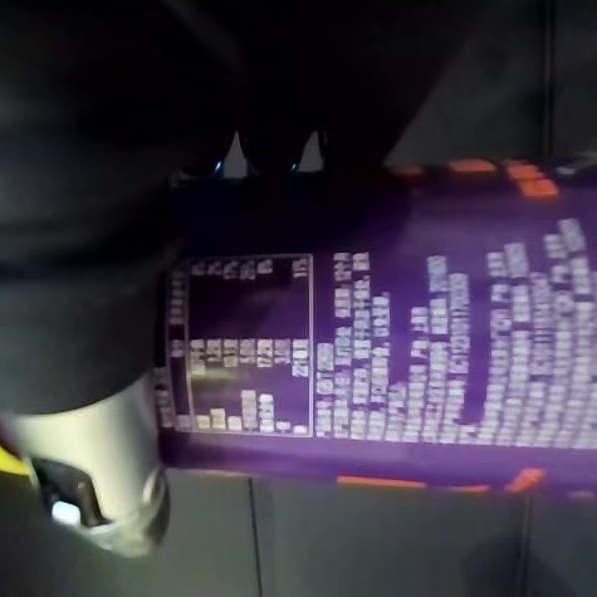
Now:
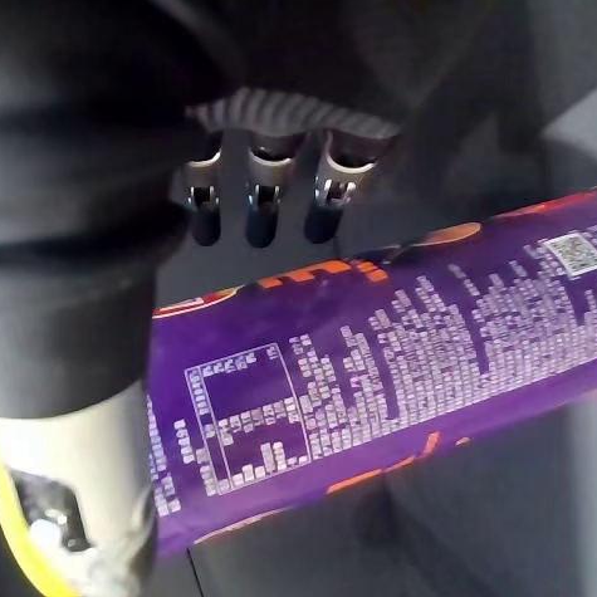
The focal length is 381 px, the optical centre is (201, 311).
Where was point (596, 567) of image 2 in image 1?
out of view
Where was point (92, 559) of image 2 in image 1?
moved
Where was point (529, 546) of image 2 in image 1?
out of view
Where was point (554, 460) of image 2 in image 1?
out of view
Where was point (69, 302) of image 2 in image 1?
on the gripper
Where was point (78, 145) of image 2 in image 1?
on the gripper
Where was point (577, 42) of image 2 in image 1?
out of view
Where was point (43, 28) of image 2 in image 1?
on the gripper
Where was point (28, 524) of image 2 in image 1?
on the gripper
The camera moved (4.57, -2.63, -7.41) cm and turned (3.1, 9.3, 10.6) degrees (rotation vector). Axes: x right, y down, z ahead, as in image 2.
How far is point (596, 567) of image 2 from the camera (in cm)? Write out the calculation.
Same point in image 1: out of view, so can't triangulate
Depth by eye ≈ 18.1 cm
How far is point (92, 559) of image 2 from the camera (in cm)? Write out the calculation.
Same point in image 1: it moved, so can't triangulate
Depth by eye ≈ 7.2 cm
